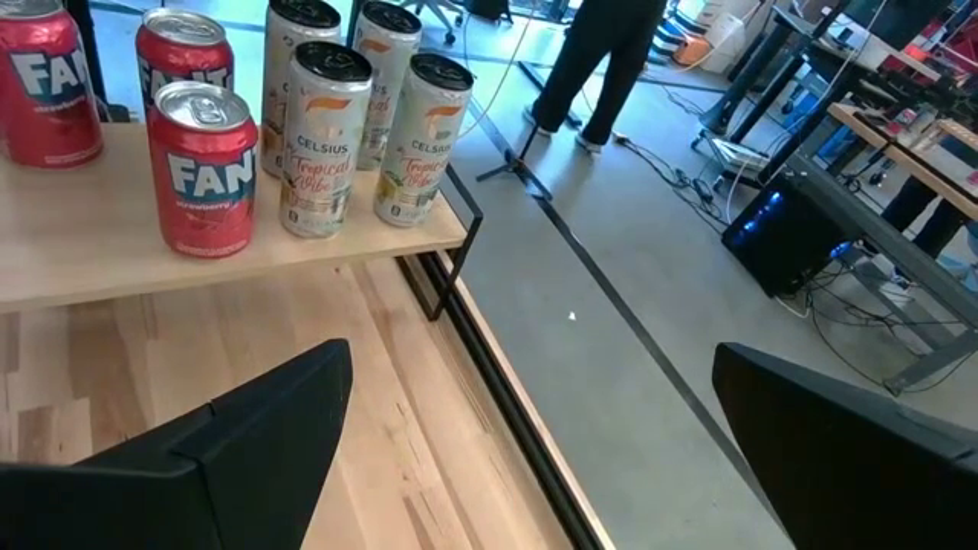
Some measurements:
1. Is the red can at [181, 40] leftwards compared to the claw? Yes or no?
yes
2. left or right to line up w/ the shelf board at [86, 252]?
left
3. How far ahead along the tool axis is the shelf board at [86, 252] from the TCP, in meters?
0.24
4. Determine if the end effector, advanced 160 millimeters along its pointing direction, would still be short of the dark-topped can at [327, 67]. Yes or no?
yes
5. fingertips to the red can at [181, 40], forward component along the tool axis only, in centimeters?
30
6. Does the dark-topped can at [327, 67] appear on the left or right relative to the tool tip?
left
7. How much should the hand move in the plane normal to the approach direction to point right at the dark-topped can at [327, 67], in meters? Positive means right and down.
[-0.13, -0.07]
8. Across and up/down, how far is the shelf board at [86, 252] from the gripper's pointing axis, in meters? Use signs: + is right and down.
[-0.31, 0.05]
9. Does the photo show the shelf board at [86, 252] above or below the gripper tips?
above
